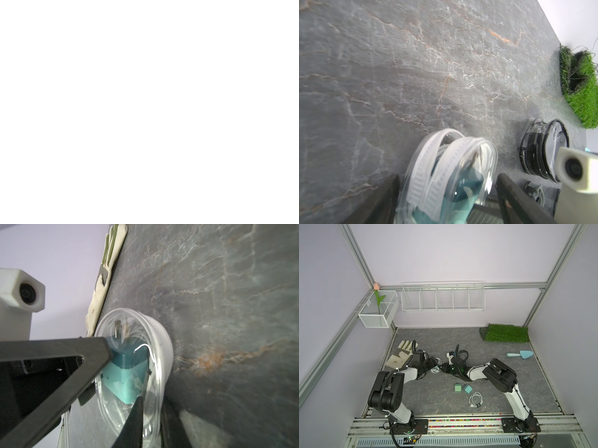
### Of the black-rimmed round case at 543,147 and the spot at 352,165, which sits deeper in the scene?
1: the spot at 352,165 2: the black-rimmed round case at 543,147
2: the black-rimmed round case at 543,147

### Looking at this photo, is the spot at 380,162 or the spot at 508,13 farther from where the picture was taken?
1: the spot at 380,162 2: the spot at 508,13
2: the spot at 508,13

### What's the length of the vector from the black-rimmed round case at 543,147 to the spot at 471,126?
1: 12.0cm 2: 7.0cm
1: 12.0cm

